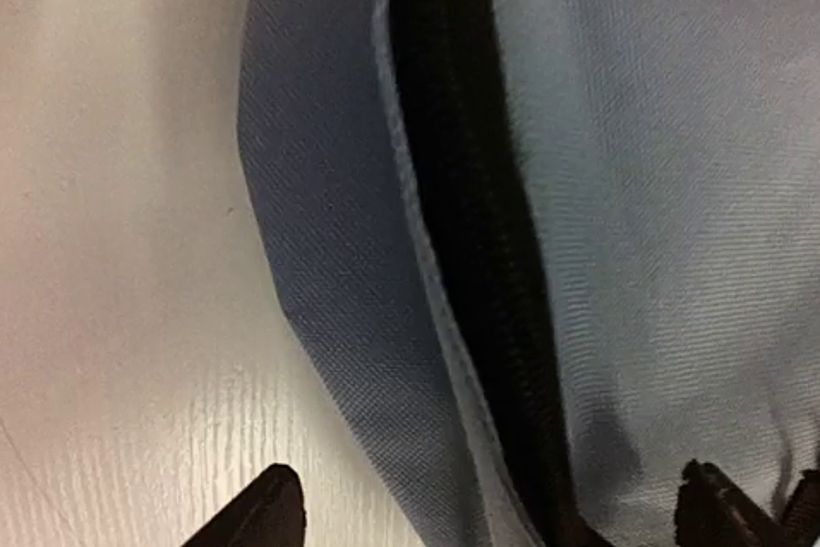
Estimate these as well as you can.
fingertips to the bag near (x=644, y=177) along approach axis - 4 inches
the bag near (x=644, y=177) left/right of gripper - Right
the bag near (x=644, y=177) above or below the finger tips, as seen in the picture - Above
